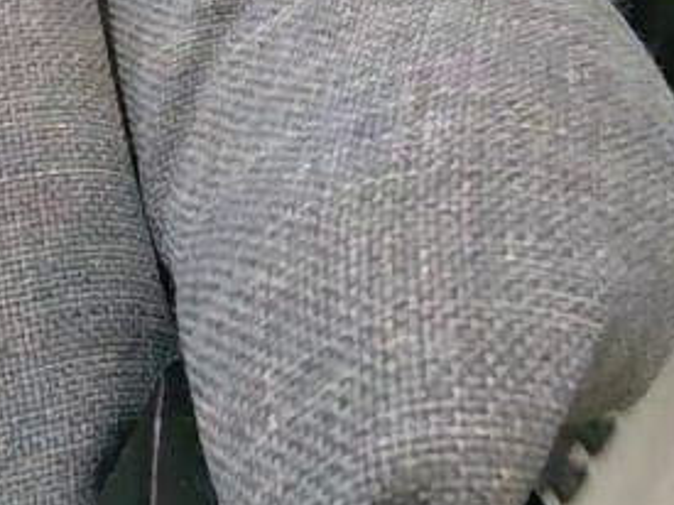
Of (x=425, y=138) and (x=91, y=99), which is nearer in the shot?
(x=425, y=138)

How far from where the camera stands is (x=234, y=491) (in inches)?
2.84

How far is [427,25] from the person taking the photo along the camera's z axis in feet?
0.29

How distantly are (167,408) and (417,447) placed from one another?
26 millimetres

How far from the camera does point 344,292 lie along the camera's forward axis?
0.07m

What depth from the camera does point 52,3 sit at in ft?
0.35

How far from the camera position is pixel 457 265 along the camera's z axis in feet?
0.23

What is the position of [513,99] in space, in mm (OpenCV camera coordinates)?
(14, -12, 80)

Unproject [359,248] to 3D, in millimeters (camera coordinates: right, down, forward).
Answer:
(1, 0, 71)

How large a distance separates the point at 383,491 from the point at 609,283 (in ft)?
0.08

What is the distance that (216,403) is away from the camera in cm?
7.6

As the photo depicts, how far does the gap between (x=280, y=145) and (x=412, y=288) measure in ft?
0.07

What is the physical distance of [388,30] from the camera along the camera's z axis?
0.09 metres

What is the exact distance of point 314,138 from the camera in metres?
0.08

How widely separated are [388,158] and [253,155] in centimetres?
1.4

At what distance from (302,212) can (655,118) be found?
0.03 meters

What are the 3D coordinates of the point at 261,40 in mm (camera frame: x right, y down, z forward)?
(-7, -20, 94)

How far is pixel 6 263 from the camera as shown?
92mm

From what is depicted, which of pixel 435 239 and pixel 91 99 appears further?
pixel 91 99

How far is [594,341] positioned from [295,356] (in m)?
0.02
